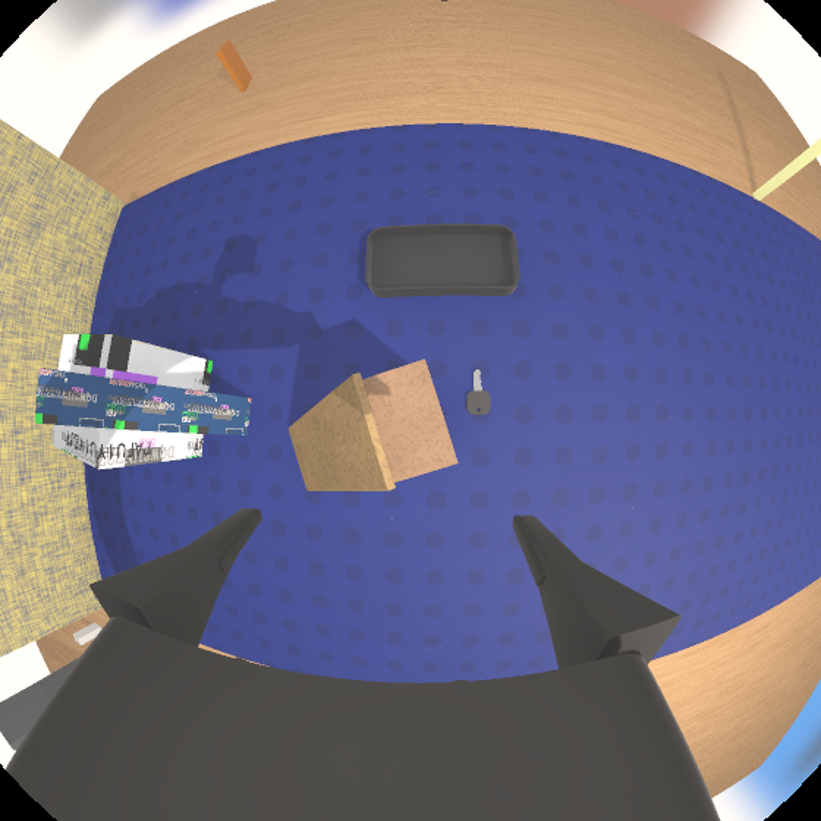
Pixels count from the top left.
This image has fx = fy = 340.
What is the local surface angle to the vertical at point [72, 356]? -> About 90°.
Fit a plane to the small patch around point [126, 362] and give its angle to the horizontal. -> About 90°.
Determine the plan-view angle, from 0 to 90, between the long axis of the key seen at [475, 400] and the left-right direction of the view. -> About 89°.
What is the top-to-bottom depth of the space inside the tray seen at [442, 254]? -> About 1.8 cm.
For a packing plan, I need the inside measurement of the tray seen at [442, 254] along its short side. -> About 7.0 cm.
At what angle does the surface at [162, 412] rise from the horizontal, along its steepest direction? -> About 68°.
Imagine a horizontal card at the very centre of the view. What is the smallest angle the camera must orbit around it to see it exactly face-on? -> About 5°.
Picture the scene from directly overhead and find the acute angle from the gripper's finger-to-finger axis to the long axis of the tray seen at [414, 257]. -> About 1°.
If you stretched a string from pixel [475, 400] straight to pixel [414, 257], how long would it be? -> About 16.4 cm.
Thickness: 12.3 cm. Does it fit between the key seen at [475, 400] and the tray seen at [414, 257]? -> Nope.
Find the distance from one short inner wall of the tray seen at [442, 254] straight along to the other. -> About 14.9 cm.
